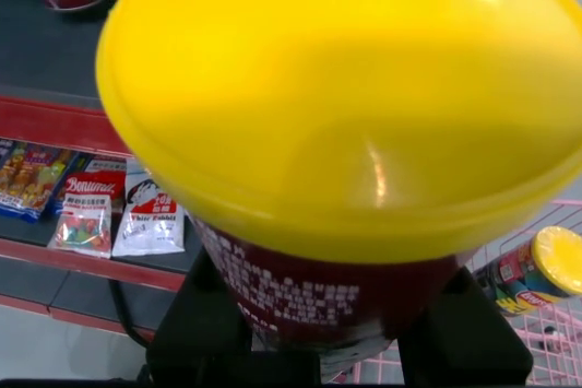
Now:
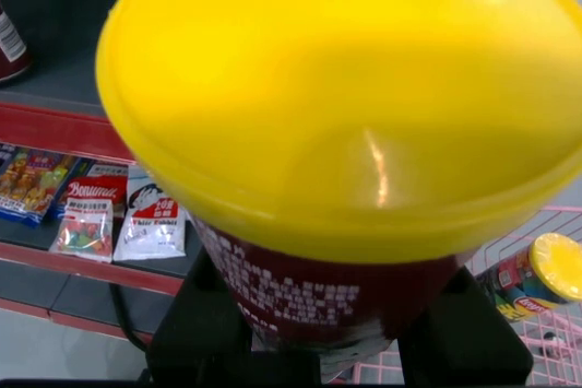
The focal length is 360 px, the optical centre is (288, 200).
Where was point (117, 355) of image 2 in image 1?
[118, 349]
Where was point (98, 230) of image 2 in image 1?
[97, 225]
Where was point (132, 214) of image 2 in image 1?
[131, 210]
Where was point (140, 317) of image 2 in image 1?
[140, 313]
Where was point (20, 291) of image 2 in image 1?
[19, 287]
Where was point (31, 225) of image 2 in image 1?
[29, 221]
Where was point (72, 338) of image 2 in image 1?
[72, 334]
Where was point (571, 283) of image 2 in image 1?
[573, 277]
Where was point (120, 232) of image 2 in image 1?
[119, 227]
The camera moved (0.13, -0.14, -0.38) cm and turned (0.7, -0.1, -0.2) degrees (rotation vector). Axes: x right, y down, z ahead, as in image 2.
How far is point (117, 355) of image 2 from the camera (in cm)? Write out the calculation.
In image 1: (118, 349)
Lens distortion: small
Without the rotation = (118, 349) rotated by (-0.7, 0.1, 0.2) degrees = (117, 353)
Disparity in y = 353 − 355 = -2 px, too small to triangulate
Depth ≈ 105.8 cm
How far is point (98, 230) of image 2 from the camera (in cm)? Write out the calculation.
In image 1: (97, 225)
Lens distortion: small
Without the rotation = (97, 225) rotated by (-0.7, 0.1, 0.2) degrees = (98, 229)
Disparity in y = 229 − 230 = -1 px, too small to triangulate
Depth ≈ 70.0 cm
